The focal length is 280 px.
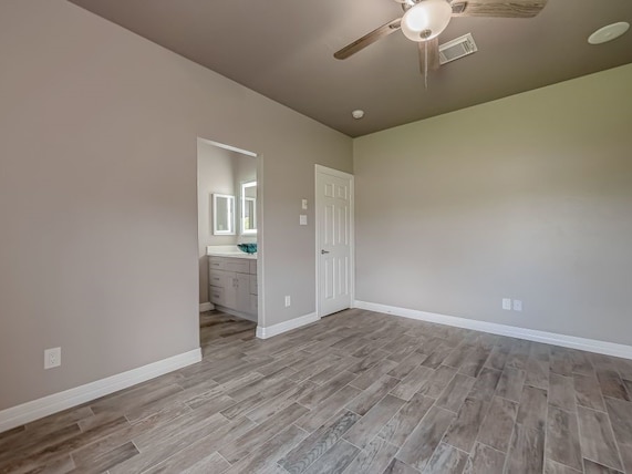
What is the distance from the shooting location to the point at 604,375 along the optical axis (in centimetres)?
235

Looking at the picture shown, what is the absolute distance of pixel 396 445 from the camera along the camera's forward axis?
5.25 ft

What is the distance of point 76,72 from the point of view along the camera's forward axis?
201 cm

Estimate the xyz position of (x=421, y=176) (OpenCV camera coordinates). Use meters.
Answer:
(1.49, -0.85, 3.99)

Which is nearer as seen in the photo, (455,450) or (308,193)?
(455,450)

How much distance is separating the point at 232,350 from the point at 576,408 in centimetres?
283

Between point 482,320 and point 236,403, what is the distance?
299 cm

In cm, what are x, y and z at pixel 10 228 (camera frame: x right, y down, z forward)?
(-191, -5, 177)

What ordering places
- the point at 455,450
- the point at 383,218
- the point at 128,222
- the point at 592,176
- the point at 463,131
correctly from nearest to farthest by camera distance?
the point at 455,450 → the point at 128,222 → the point at 592,176 → the point at 463,131 → the point at 383,218

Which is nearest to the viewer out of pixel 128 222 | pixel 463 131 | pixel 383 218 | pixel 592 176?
pixel 128 222

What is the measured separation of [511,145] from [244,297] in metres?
3.84

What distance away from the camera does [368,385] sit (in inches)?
88.1

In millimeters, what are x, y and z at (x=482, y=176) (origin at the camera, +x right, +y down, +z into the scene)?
(2058, -748, 3493)

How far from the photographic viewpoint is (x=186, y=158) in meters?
2.59

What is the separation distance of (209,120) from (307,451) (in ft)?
9.16

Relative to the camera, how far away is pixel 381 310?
433 cm

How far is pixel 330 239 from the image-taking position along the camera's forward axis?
4.24 metres

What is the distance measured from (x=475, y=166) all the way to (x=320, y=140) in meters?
2.07

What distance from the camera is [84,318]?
2.04 m

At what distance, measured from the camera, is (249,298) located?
382cm

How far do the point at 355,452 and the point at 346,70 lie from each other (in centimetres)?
305

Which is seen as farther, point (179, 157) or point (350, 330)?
point (350, 330)
